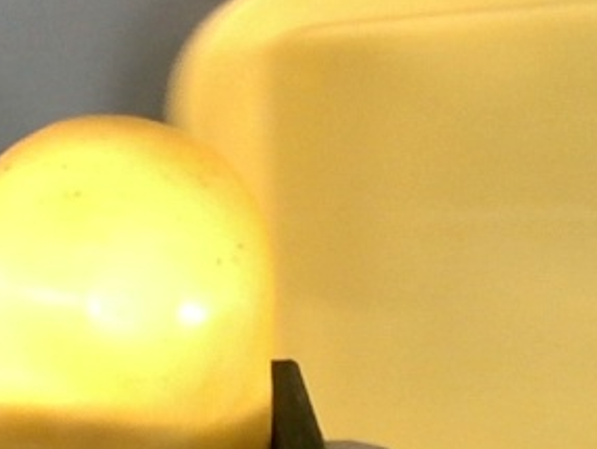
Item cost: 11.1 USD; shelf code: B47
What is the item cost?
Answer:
The item cost is 11.1 USD.
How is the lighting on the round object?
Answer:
It is brightly lit, with strong glare on its surface.
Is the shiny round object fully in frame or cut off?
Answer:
Cut off by the frame
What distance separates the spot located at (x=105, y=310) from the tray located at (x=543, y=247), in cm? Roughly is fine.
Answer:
19
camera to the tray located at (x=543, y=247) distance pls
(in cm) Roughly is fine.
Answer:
27
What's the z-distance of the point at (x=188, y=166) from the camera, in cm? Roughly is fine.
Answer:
13
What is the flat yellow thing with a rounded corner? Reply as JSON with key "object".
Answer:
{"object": "tray"}
